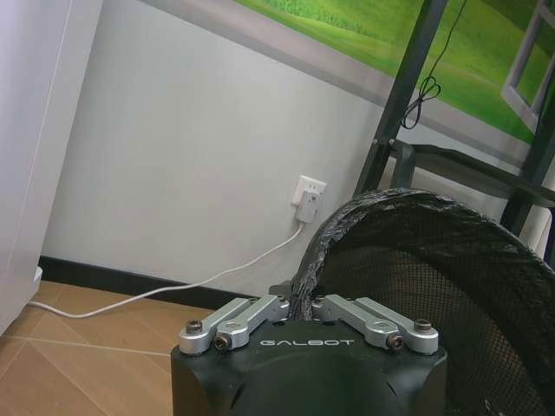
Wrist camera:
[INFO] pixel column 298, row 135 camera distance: 92.3 cm
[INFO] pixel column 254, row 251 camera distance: 96.4 cm
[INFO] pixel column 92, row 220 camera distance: 82.9 cm
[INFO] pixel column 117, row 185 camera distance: 82.7 cm
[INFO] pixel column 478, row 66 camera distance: 103.1 cm
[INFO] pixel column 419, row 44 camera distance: 82.8 cm
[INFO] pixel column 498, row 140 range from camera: 111.7 cm
